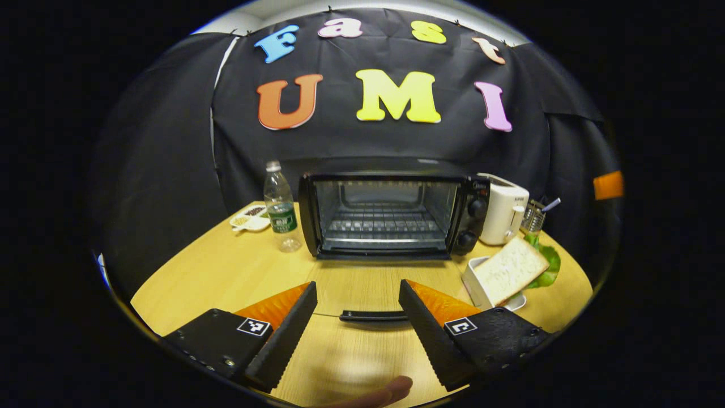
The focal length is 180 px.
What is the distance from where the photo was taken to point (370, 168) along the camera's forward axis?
29.5cm

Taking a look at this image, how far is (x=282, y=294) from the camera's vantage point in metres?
0.108

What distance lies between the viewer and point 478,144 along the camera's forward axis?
1.897 ft

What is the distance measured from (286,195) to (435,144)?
57.5 cm

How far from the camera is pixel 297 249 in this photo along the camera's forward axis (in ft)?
1.223

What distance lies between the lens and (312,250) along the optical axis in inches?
12.94

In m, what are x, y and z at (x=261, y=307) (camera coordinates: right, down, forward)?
(-0.063, 0.072, 0.086)

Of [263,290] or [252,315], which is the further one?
[263,290]

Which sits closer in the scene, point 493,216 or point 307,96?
point 493,216

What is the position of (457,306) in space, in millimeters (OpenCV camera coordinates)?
(62, 71, 87)

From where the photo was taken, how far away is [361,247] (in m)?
0.335

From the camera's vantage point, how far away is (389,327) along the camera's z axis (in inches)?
7.72

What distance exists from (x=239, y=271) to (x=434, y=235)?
41.2 centimetres

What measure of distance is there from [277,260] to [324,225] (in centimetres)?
13.4

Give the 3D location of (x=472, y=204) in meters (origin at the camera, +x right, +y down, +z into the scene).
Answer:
(0.186, -0.007, 0.260)

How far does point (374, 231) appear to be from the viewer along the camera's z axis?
387mm

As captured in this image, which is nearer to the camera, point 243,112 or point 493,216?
point 493,216

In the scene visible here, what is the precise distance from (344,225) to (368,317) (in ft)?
0.803

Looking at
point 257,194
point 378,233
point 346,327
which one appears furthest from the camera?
point 257,194

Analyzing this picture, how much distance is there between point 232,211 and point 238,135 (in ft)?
1.396

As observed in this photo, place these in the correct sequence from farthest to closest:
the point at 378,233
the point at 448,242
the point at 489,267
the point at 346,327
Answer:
the point at 378,233, the point at 448,242, the point at 489,267, the point at 346,327

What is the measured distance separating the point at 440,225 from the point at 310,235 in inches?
10.21

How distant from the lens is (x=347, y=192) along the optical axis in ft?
1.721
